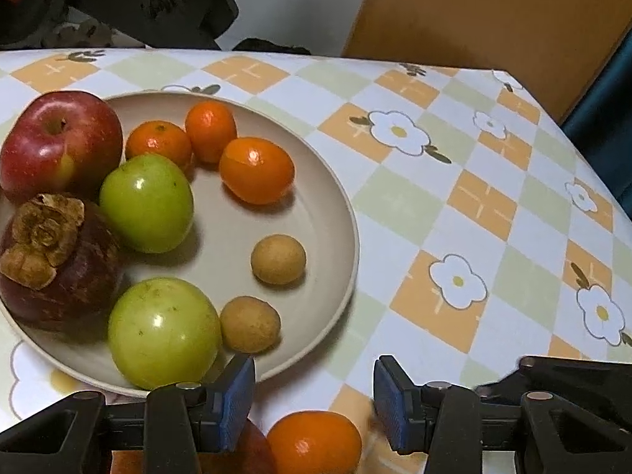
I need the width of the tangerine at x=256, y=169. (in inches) 1.5 in
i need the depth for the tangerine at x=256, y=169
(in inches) 9.0 in
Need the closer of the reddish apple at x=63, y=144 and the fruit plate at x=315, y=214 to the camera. the reddish apple
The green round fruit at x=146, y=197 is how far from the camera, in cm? 18.3 cm
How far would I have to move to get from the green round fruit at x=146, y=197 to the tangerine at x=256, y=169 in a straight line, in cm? 6.3 cm
